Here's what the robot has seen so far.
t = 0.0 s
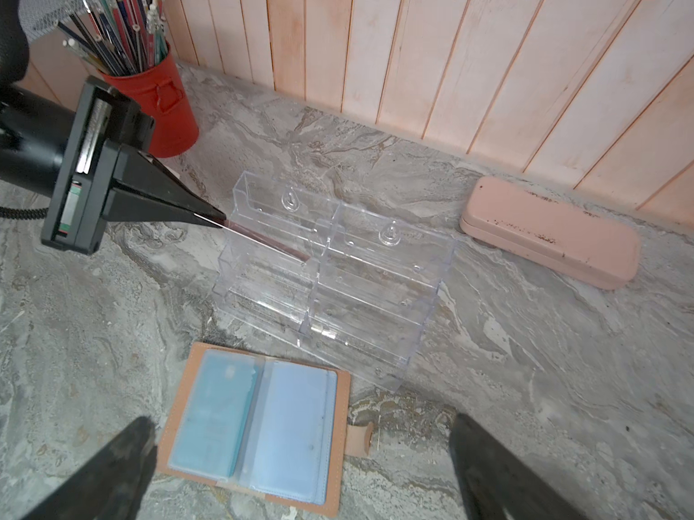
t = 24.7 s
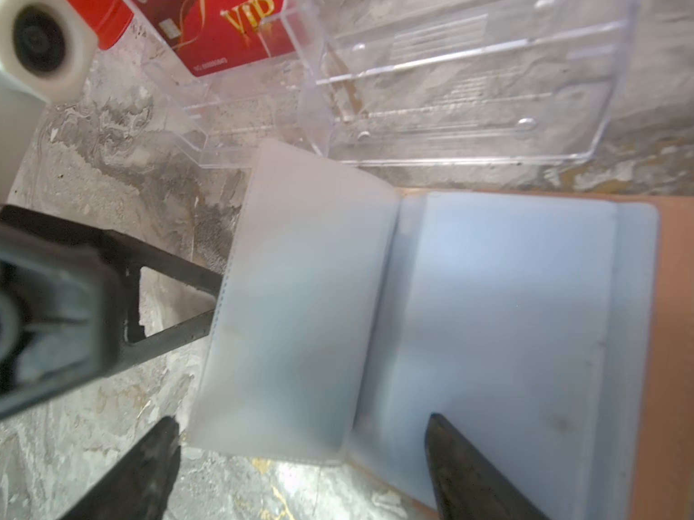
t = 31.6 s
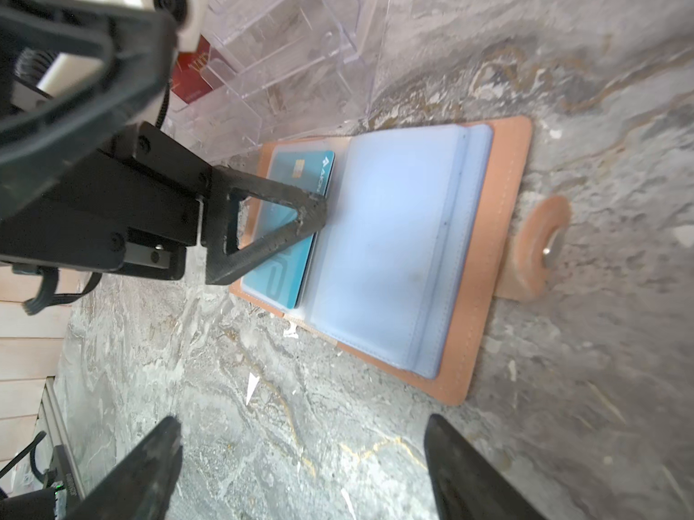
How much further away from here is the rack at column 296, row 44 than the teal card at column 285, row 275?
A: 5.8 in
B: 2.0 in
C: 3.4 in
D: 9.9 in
B: 2.0 in

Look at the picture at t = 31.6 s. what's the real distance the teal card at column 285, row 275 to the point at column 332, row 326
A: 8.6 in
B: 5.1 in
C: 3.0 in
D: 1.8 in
D: 1.8 in

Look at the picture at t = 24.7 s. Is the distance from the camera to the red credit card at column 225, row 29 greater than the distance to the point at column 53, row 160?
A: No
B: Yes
A: No

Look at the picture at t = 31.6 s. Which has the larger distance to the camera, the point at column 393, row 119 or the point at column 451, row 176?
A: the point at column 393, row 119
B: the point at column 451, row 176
A: the point at column 393, row 119

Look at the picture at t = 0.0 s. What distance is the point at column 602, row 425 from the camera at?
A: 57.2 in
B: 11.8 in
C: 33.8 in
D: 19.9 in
B: 11.8 in

